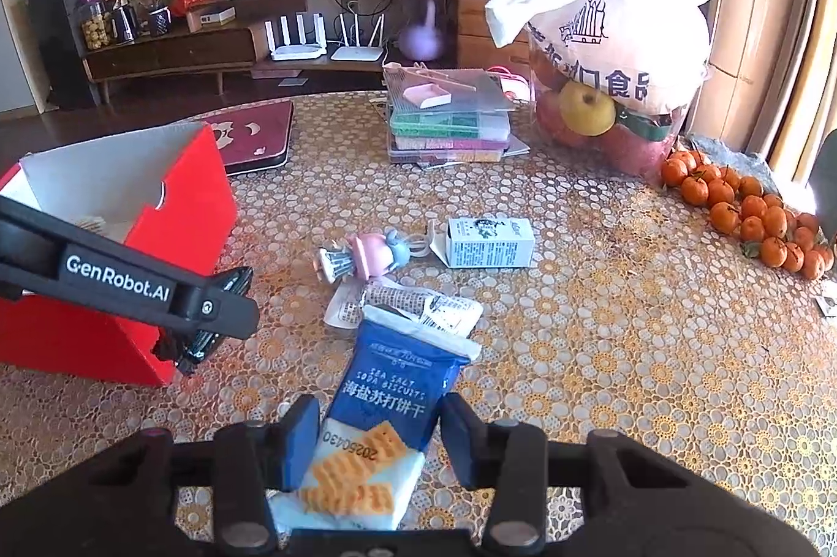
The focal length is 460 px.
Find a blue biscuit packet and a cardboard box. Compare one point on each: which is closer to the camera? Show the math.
Blue biscuit packet: pixel (362, 474), depth ≈ 11.9 cm
Cardboard box: pixel (154, 214), depth ≈ 30.0 cm
Comparison: 11.9 < 30.0
Closer to the camera: blue biscuit packet
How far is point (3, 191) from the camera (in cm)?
37.9
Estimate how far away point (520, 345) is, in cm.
32.8
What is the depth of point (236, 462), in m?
0.08
